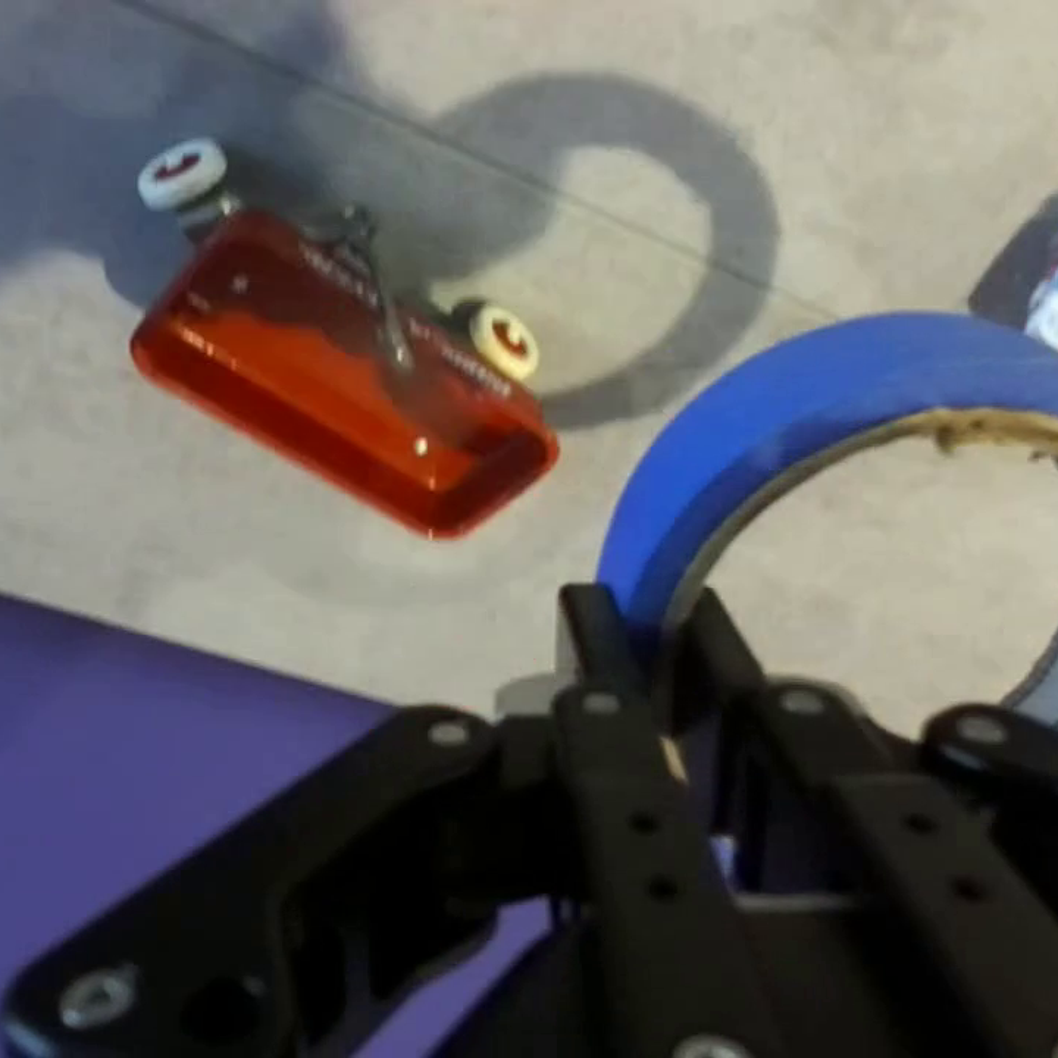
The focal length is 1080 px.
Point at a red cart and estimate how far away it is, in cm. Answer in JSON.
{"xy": [337, 390], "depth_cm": 26.7}
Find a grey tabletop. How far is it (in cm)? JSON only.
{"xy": [0, 456], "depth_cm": 33.0}
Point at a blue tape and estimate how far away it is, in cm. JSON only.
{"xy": [866, 360], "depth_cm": 14.3}
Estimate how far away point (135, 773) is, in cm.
38.2
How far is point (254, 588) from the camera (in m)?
0.37
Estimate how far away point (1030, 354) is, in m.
0.14
